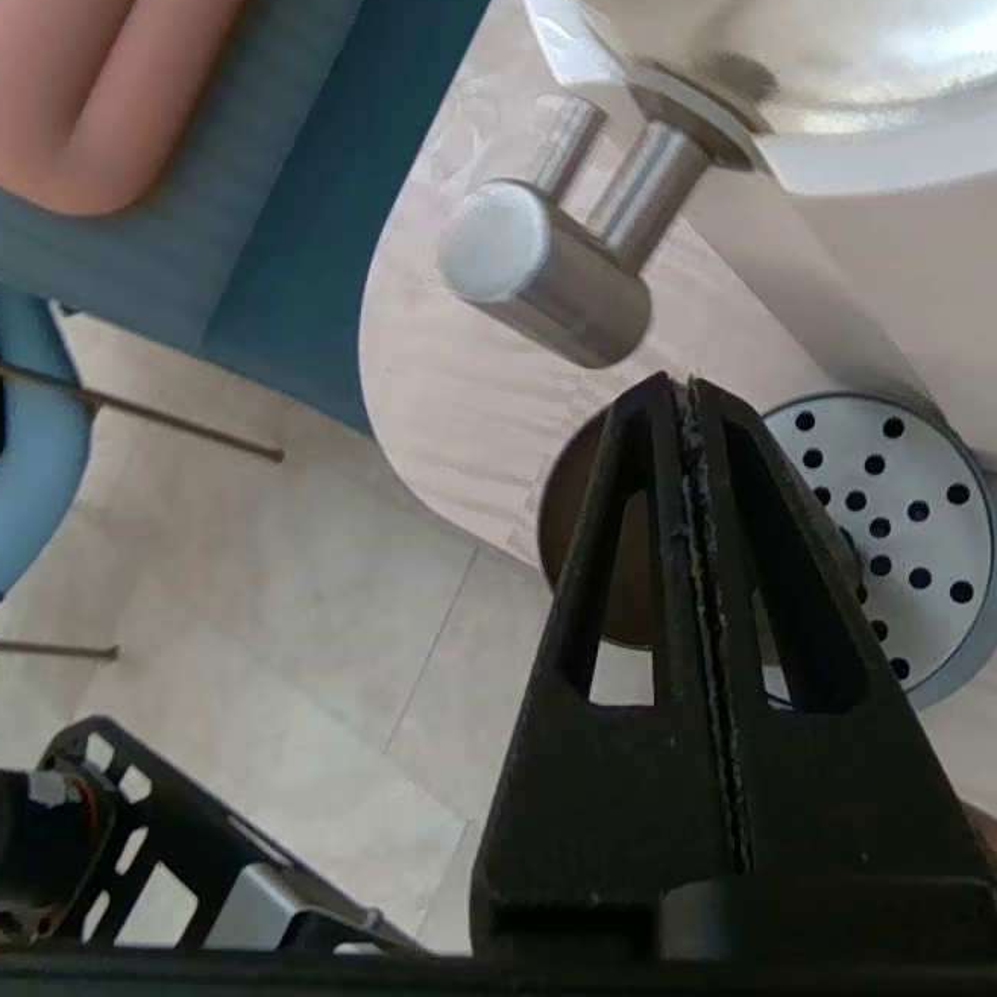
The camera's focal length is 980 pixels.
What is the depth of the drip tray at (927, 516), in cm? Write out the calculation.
Physical span ~ 5.0 cm
Endpoints: (857, 553), (987, 487)
Apparent span = sqrt((987 - 857)**2 + (553 - 487)**2) = 146 px
Distance from the camera = focal length * physical span / apparent span = 980 * 5.0 / 146 = 33.6 cm
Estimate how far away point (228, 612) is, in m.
1.73
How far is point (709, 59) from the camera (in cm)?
18.6
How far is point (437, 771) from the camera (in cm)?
140.5
